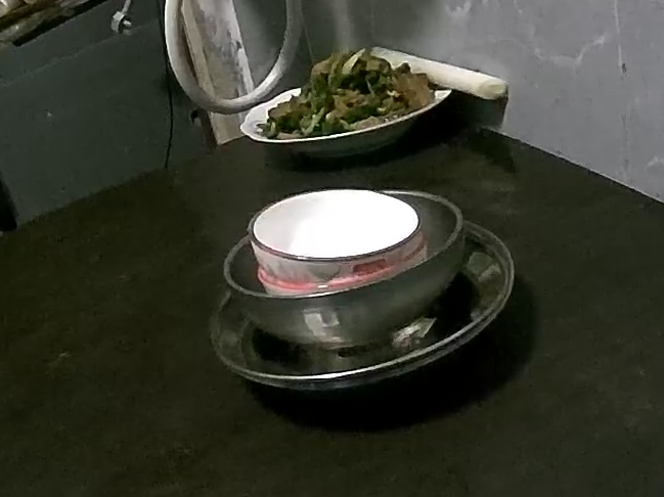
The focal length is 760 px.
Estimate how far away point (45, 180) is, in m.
1.255
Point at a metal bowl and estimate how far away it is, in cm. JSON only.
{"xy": [358, 315], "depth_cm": 35.5}
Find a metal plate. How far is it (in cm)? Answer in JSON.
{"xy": [392, 361], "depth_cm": 34.3}
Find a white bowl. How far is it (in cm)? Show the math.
Location: (336, 236)
Opposite edges: (253, 252), (419, 224)
Size in the image = √((419 - 253)² + (252 - 224)²) = 168 px
True size ≈ 8.5 cm
Distance from the camera = focal length · true size / size in the image = 760 · 8.5 / 168 = 38.5 cm
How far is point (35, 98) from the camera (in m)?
1.169
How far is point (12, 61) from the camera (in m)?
1.115
